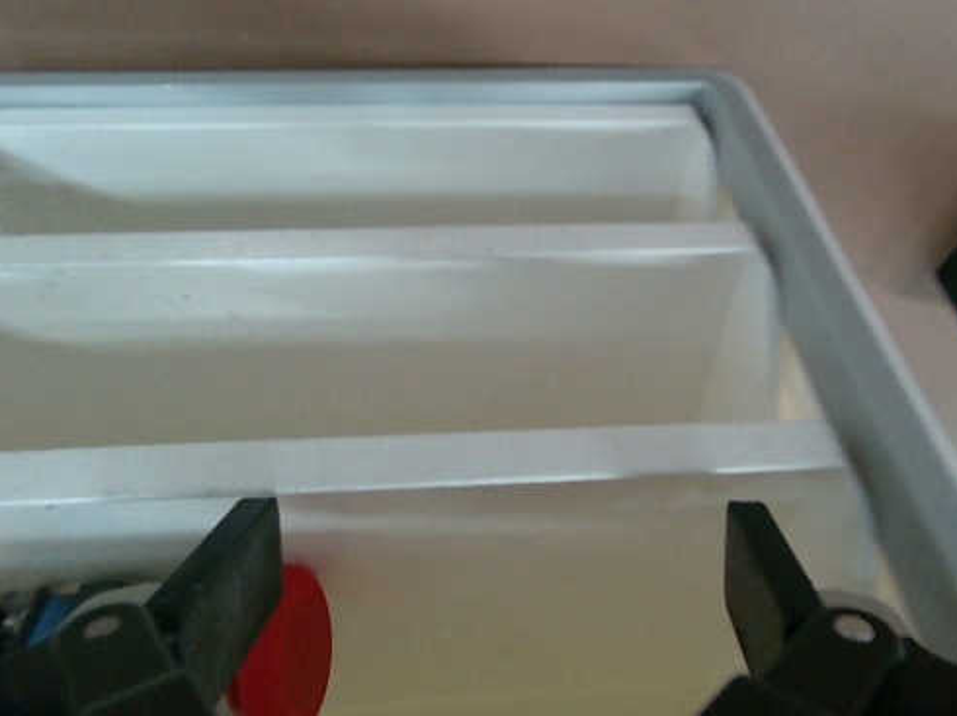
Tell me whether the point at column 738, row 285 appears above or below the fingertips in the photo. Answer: Above.
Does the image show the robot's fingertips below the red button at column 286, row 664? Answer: No.
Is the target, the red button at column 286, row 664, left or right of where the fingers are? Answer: Left.
